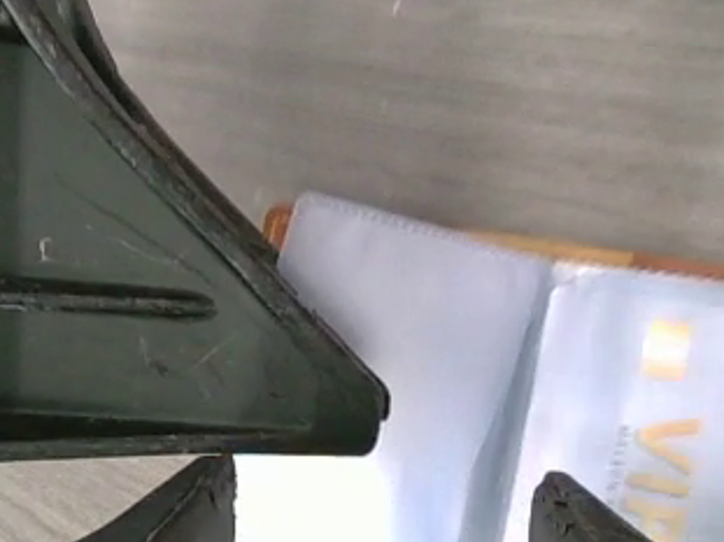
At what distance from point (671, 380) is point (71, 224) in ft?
0.375

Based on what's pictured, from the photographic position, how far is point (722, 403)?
0.170 meters

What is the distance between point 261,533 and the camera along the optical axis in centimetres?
23.0

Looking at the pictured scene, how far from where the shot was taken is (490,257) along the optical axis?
0.211 metres

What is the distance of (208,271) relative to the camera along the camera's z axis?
14.7 centimetres

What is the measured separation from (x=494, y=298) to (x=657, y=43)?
64 mm

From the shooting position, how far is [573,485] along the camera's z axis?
13.1 cm

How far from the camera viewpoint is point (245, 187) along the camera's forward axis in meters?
0.260

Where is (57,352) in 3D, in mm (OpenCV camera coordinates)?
(-48, 13, 144)

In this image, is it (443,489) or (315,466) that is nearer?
(443,489)

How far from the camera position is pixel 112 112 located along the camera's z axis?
13.9 cm

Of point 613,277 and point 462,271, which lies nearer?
point 613,277

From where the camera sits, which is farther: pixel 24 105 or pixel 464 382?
pixel 464 382

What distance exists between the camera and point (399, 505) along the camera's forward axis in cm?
20.7

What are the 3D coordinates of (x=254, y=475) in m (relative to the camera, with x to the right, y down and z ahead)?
(-0.028, 0.054, 0.235)

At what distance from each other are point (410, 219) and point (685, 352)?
7.7cm

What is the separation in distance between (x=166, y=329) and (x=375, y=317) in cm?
8.3
